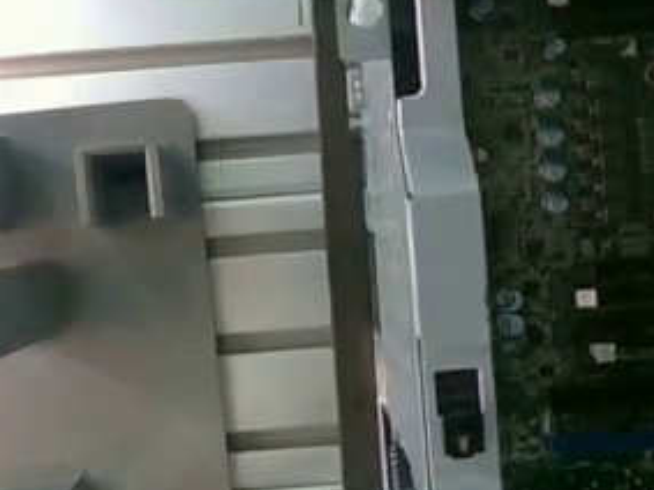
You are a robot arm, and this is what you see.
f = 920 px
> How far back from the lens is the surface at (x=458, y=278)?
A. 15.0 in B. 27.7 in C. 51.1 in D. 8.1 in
D. 8.1 in
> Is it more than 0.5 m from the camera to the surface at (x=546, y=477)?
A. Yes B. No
B. No
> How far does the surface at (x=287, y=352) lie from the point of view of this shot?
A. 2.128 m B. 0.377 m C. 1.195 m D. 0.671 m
B. 0.377 m
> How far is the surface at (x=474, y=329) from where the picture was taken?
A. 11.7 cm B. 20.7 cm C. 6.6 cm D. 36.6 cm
B. 20.7 cm
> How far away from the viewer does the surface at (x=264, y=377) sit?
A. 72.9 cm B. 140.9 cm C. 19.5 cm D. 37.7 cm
D. 37.7 cm
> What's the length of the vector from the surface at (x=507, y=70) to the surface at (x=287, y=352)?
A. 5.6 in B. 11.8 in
A. 5.6 in
